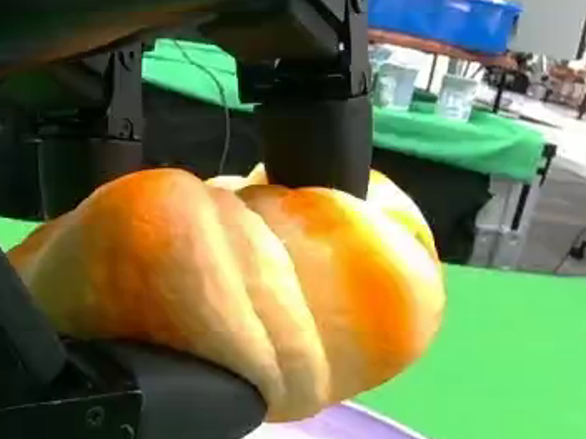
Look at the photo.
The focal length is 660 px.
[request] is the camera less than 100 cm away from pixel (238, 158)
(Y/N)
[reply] Y.
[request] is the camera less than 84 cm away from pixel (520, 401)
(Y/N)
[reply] Y.
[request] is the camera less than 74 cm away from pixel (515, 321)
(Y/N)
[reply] Y.
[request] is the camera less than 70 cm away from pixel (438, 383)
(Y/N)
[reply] Y.
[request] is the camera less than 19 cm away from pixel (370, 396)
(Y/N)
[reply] N.
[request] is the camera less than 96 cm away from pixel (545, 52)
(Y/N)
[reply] N.
